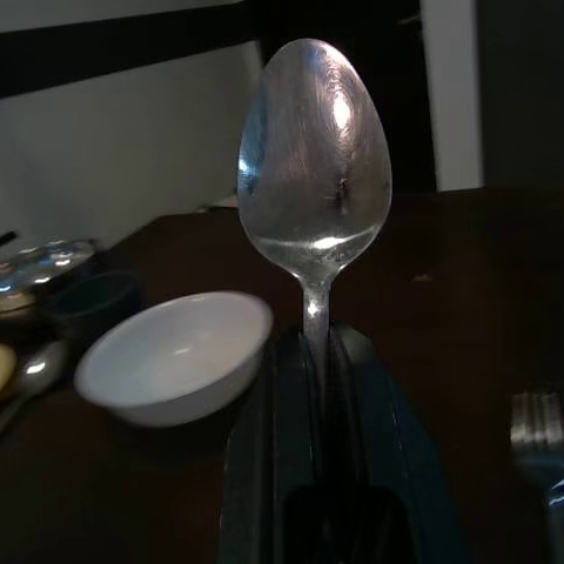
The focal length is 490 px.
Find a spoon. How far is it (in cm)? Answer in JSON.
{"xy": [314, 167], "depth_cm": 12.4}
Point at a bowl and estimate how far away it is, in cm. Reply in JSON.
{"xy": [183, 357], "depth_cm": 43.8}
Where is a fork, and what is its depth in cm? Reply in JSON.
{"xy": [541, 449], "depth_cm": 27.6}
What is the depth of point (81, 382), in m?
0.374
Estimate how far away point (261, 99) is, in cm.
13.6
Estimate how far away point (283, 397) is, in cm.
8.0
